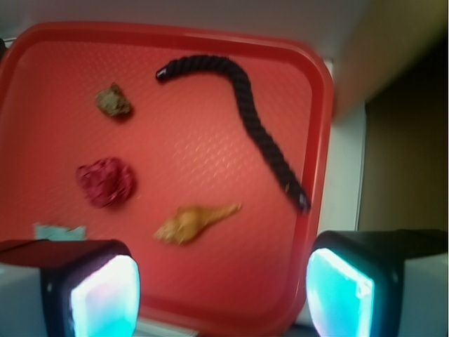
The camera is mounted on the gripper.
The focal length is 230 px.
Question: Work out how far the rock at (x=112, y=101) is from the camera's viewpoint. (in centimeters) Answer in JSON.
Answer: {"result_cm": 22.7}

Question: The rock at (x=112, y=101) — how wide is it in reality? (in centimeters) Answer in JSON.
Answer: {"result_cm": 2.9}

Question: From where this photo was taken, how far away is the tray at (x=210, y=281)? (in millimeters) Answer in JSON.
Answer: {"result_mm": 227}

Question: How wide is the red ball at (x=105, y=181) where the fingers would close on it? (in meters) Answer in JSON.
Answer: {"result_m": 0.050}

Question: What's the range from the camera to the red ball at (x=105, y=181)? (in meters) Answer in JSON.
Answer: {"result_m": 0.207}

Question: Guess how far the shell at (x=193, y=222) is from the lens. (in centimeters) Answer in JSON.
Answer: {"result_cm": 21.1}

